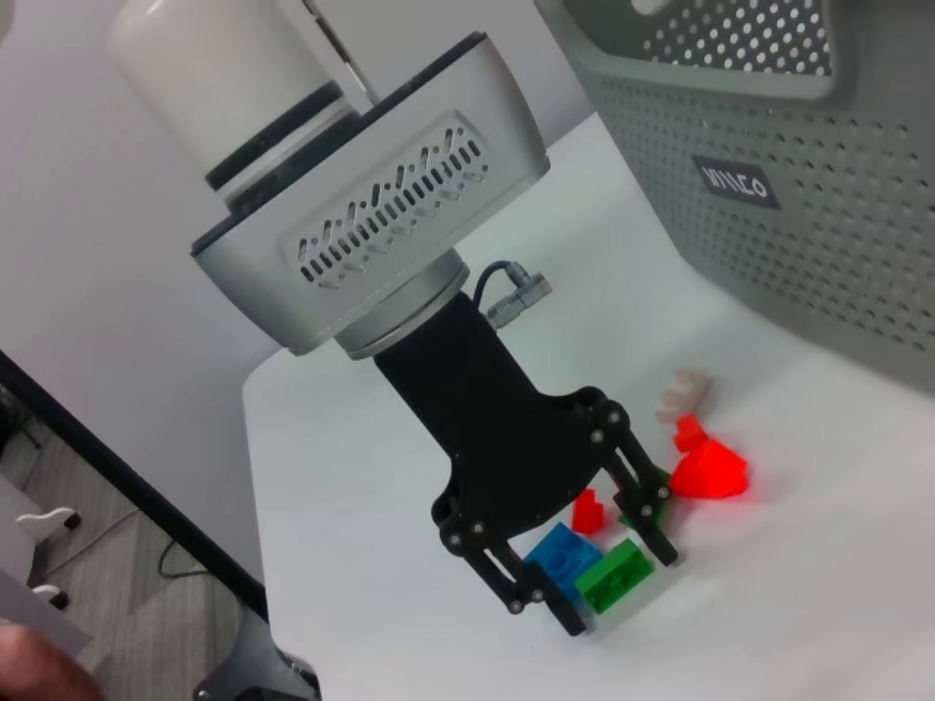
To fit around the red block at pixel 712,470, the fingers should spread three centimetres.
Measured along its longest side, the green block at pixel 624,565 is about three centimetres.
